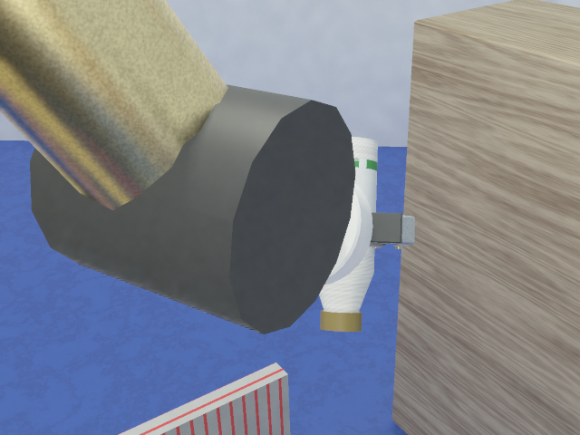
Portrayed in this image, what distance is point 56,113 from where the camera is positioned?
0.184 meters

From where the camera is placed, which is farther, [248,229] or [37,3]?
[248,229]

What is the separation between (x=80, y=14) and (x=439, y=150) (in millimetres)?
1313

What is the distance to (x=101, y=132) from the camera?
0.619 feet

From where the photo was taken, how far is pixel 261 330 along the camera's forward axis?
0.214 meters

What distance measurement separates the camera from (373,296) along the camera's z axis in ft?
7.927

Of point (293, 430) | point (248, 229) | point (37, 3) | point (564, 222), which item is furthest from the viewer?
point (293, 430)

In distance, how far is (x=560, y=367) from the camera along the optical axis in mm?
1326

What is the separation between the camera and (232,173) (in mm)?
189

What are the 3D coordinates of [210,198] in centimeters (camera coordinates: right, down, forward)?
(-2.2, -0.5, 19.0)

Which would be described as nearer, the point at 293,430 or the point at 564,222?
the point at 564,222

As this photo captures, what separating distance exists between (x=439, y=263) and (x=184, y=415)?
3.393 feet

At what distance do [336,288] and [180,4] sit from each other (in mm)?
3073

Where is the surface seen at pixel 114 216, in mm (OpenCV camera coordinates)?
(-52, 0, 209)

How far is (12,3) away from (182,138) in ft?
0.182

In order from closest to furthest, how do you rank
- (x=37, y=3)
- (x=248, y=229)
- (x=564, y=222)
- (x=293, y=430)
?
1. (x=37, y=3)
2. (x=248, y=229)
3. (x=564, y=222)
4. (x=293, y=430)

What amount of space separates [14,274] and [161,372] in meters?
0.854

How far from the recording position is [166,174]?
19.9 cm

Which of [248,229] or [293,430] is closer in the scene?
[248,229]

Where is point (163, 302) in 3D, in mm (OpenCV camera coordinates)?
(-438, 294, 2425)

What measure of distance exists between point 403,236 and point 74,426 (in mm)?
1743

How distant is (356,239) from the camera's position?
35.6 centimetres

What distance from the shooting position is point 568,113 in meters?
1.147
